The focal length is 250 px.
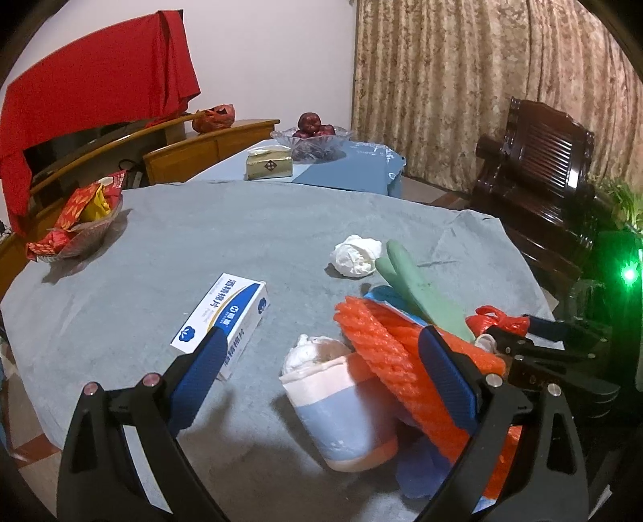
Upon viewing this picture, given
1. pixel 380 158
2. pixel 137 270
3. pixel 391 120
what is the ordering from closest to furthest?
pixel 137 270 < pixel 380 158 < pixel 391 120

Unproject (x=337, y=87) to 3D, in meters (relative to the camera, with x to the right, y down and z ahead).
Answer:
(0.127, -1.686, 1.930)

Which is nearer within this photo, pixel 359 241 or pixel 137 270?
pixel 359 241

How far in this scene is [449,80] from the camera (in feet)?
4.668

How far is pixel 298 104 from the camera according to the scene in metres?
1.753

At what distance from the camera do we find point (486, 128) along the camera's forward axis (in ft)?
4.681

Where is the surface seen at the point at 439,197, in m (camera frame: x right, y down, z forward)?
(0.911, -0.523, 1.758)

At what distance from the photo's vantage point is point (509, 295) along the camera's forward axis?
0.842 ft

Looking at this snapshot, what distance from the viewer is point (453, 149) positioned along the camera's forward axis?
1738 mm

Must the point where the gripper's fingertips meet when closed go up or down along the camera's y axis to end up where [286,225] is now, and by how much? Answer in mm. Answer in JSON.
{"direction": "up", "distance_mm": 97}

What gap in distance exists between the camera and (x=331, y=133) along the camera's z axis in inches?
28.23

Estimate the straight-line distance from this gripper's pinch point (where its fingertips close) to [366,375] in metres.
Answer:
0.043

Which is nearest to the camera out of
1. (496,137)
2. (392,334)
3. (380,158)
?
(392,334)

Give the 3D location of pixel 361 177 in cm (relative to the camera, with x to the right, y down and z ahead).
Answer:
(9.5, -22.1, 60.3)

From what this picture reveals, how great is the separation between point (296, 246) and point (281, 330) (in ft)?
0.472

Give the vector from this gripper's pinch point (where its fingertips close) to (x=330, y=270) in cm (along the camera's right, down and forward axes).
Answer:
(0.8, -2.6, 17.8)

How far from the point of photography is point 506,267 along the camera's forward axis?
297 mm

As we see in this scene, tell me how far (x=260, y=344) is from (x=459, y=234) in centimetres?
34.6

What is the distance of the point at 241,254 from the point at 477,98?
83.80 inches

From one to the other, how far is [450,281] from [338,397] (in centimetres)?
22.8

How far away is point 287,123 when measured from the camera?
1780 mm

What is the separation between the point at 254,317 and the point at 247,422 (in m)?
0.103

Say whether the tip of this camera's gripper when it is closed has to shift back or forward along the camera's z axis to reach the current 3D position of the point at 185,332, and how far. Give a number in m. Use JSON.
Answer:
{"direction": "forward", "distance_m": 0.065}

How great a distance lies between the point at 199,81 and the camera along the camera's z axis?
1.090 meters

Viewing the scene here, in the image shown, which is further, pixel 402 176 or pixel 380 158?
pixel 402 176

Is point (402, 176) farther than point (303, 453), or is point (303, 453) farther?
point (402, 176)

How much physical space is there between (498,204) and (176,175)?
1627 mm
